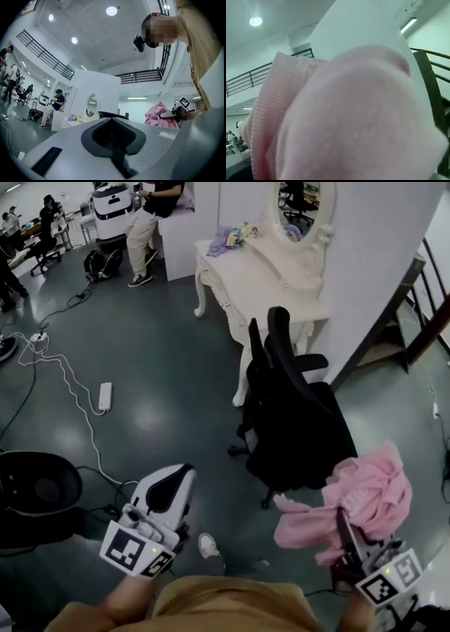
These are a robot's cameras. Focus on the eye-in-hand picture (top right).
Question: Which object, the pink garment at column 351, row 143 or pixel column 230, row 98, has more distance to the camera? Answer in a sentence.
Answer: For the pink garment at column 351, row 143 versus pixel column 230, row 98, the deeper object is pixel column 230, row 98.

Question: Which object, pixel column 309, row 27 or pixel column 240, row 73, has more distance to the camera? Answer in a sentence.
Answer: For pixel column 309, row 27 versus pixel column 240, row 73, the deeper object is pixel column 309, row 27.

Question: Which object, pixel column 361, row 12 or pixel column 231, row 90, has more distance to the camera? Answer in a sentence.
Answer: For pixel column 361, row 12 versus pixel column 231, row 90, the deeper object is pixel column 231, row 90.

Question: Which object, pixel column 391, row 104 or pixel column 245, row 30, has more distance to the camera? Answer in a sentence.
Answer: For pixel column 391, row 104 versus pixel column 245, row 30, the deeper object is pixel column 245, row 30.

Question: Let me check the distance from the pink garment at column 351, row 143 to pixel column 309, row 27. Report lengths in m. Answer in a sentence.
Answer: Between the pink garment at column 351, row 143 and pixel column 309, row 27, the distance is 7.44 meters.

